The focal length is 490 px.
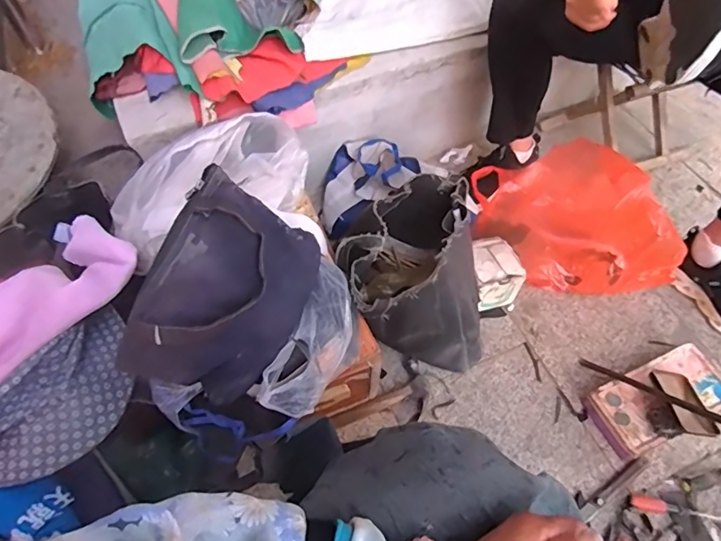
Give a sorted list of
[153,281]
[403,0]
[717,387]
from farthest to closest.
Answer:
1. [403,0]
2. [717,387]
3. [153,281]

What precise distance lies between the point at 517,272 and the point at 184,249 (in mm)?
579

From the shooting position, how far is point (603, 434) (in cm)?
80.4

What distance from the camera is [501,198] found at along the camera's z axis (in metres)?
1.023

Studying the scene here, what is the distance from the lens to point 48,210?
2.736 feet

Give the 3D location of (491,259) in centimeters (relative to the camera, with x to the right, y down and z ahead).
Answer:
(24.4, -2.0, 91.4)

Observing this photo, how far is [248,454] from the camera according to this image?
617 millimetres

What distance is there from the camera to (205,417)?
617 mm

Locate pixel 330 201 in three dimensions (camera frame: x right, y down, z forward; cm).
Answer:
(-6.3, -14.7, 105.6)

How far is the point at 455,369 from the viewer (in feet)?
2.840

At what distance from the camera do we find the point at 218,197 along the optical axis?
634 mm

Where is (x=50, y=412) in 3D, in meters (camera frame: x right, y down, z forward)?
(-0.367, 0.168, 0.589)

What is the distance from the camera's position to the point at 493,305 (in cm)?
93.8

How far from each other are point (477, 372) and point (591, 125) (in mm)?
697

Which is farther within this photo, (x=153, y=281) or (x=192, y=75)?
(x=192, y=75)

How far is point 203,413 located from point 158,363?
10.1cm

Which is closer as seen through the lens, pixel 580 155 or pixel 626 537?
pixel 626 537

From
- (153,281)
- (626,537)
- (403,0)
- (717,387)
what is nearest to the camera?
(153,281)

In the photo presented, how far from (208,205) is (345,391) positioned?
334 mm

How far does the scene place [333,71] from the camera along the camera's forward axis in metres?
0.932

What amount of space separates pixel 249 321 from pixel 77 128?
1.098 m

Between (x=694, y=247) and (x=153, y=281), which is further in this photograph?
(x=694, y=247)

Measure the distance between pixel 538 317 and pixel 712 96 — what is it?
814 millimetres
